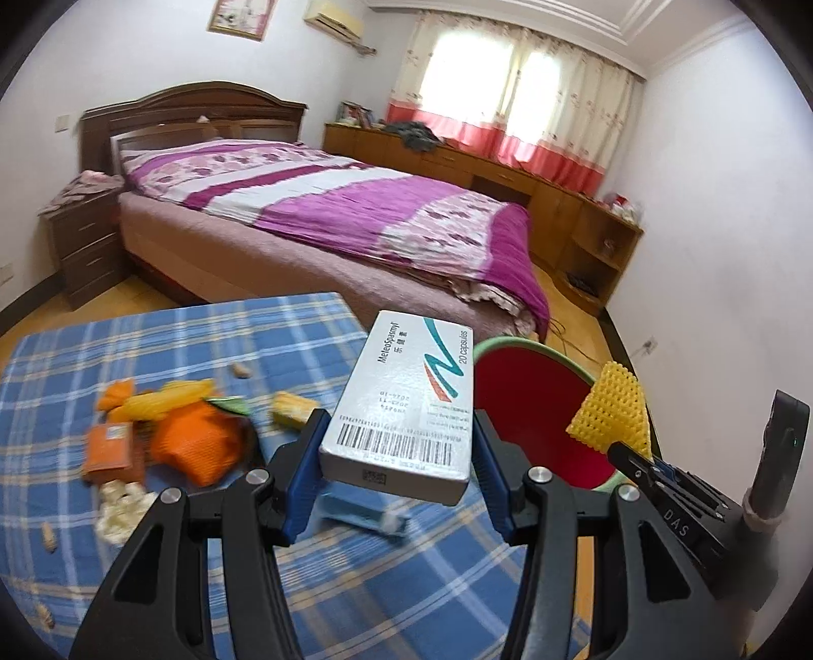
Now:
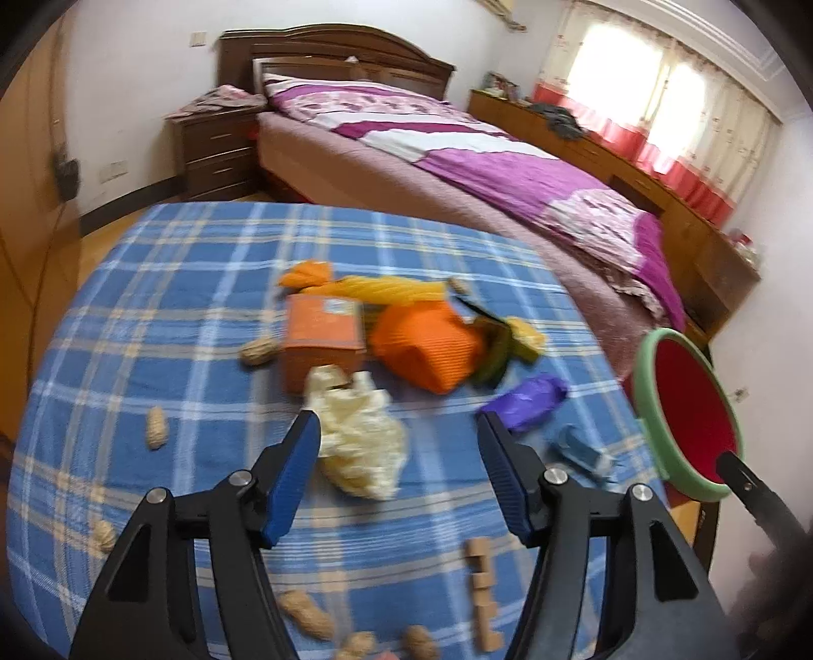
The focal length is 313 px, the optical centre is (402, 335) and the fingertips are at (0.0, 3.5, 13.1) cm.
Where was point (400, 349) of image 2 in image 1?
[166, 455]
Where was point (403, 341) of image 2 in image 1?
[166, 449]
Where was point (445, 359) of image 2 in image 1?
[199, 457]
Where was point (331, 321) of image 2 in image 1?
[110, 446]
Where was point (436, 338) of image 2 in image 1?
[190, 442]
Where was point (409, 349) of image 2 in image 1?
[170, 455]
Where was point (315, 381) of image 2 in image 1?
[103, 495]
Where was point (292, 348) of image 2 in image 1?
[90, 473]
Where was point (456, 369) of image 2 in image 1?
[212, 462]
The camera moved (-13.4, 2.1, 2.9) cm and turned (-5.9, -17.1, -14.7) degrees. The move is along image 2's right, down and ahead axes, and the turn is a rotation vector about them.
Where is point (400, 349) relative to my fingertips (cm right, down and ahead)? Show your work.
Match in image 1: (166, 455)
Lens distortion: too large to triangulate
Depth by eye: about 19.9 cm
Right of the camera = (x - centre x) * depth / focal length = (400 - 402) * 19.9 / 313 = -0.1 cm
Down from the camera = (y - centre y) * depth / focal length = (349 - 335) * 19.9 / 313 = 0.9 cm
Offset = (right, down, depth) - fingertips = (-0.1, 0.9, 19.9) - (0.0, 3.5, 13.1) = (-0.1, -2.6, 6.8) cm
Is that point where the fingertips would close? no
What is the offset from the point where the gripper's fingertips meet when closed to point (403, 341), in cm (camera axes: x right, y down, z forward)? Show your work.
Match in image 1: (166, 449)
Lens distortion: too large to triangulate
Depth by eye: about 19.8 cm
Right of the camera = (x - centre x) * depth / focal length = (403 - 402) * 19.8 / 313 = 0.1 cm
Down from the camera = (y - centre y) * depth / focal length = (341 - 335) * 19.8 / 313 = 0.4 cm
Offset = (right, down, depth) - fingertips = (0.1, 0.4, 19.8) - (0.0, 3.5, 13.1) = (0.1, -3.1, 6.7) cm
Is that point where the fingertips would close? no
